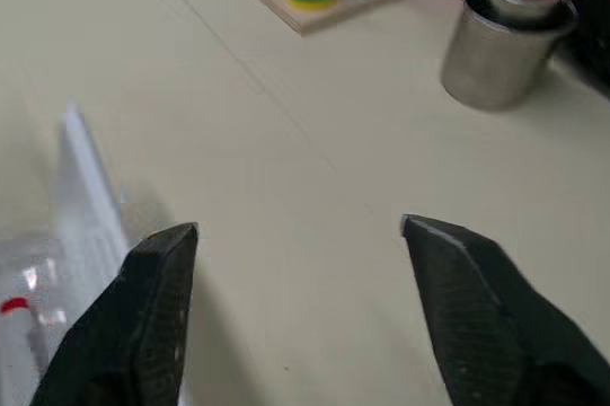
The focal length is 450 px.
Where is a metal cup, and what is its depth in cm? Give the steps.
Pixel: (502, 43)
Opposite edges: (461, 11), (542, 68)
Size in pixels = sqrt((542 - 461)^2 + (68 - 11)^2) = 99 px
Actual size: about 7.1 cm
Depth = focal length * actual size / size in pixels = 450 * 7.1 / 99 = 32.3 cm
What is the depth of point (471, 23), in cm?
32.3
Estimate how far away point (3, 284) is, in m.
0.254
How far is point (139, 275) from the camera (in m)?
0.075
